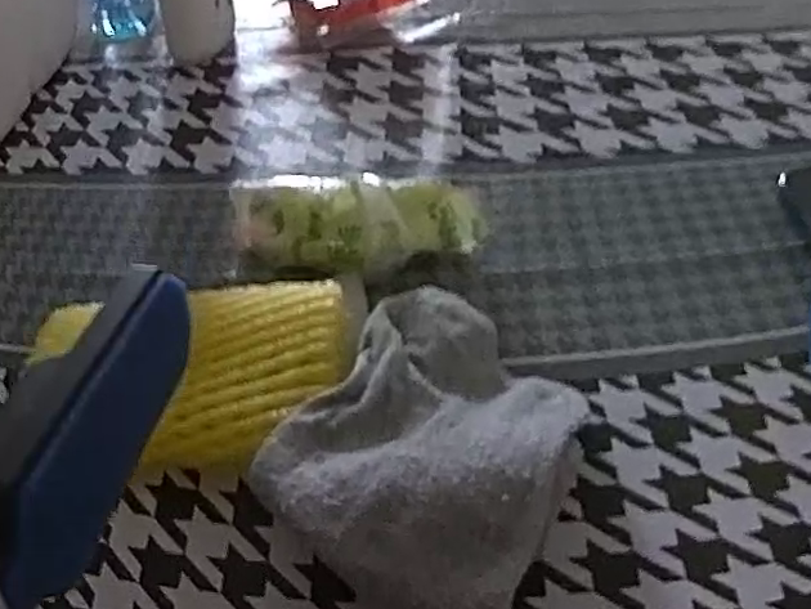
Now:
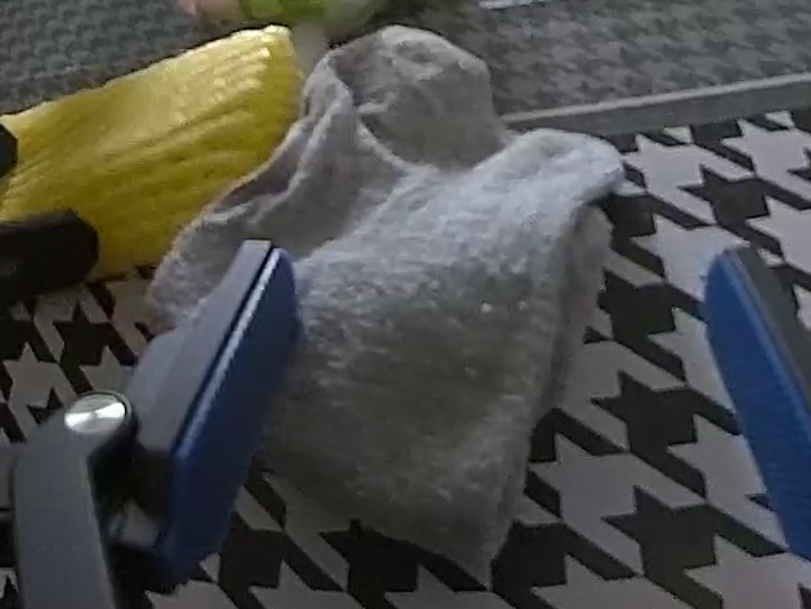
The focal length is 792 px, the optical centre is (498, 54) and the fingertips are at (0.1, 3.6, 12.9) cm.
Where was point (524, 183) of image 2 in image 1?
[526, 417]
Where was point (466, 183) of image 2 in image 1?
[486, 412]
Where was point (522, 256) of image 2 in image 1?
[529, 466]
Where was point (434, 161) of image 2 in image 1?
[459, 392]
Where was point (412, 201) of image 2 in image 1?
[450, 420]
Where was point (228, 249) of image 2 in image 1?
[312, 439]
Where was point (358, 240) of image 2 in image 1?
[414, 442]
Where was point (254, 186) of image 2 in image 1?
[333, 397]
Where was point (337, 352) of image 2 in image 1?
[404, 513]
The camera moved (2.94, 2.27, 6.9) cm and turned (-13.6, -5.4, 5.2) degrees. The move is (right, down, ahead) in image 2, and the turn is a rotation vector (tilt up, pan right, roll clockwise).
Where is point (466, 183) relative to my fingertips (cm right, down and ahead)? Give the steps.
Same point in image 1: (486, 412)
Lens distortion: significant, but it mostly cancels in the depth
With the camera's turn undone = (486, 412) rotated by (13.6, 5.4, -5.2) degrees = (581, 202)
Parallax in x = 581 - 466 = 115 px
Pixels from centre = 581 - 498 = 83 px
Depth = (focal length * move right - pixels from centre * move ahead) / parallax = (792 * 2.94 - 83 * 6.9) / 115 = (2328.48 - 572.7) / 115 = 1755.78 / 115 = 15.3 cm
Right of the camera = (x - centre x) * depth / focal length = (466 - 498) * 15.3 / 792 = -0.6 cm
Down from the camera = (y - centre y) * depth / focal length = (183 - 54) * 15.3 / 792 = 2.5 cm
Offset = (right, down, depth) - fingertips = (-0.6, 2.5, 15.3) - (0.1, 3.6, 12.9) = (-0.7, -1.1, 2.4) cm
Between the fingers? no
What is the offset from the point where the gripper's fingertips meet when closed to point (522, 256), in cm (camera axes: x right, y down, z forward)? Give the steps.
Same point in image 1: (529, 466)
Lens distortion: too large to triangulate
Depth by eye ≈ 11.6 cm
Right of the camera = (x - centre x) * depth / focal length = (522 - 498) * 11.6 / 792 = 0.4 cm
Down from the camera = (y - centre y) * depth / focal length = (256 - 54) * 11.6 / 792 = 3.0 cm
Offset = (right, down, depth) - fingertips = (0.4, 3.0, 11.6) - (0.1, 3.6, 12.9) = (0.3, -0.6, -1.3) cm
Between the fingers? yes
